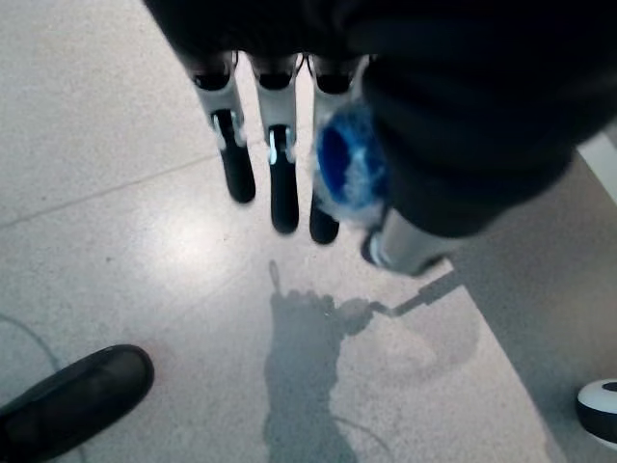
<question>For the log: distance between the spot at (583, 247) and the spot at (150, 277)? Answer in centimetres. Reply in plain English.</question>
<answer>Close to 63.4 cm.</answer>
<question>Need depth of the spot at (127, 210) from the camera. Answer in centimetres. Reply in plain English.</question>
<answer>The spot at (127, 210) sits about 38.3 cm away.</answer>
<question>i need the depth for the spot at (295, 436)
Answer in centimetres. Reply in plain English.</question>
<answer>That's 33.4 cm.</answer>
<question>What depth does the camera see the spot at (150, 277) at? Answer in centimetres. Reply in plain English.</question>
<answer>Looks like 36.1 cm.</answer>
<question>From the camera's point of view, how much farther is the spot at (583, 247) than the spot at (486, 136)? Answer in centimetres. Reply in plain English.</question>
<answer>Roughly 40.5 cm farther from the camera.</answer>
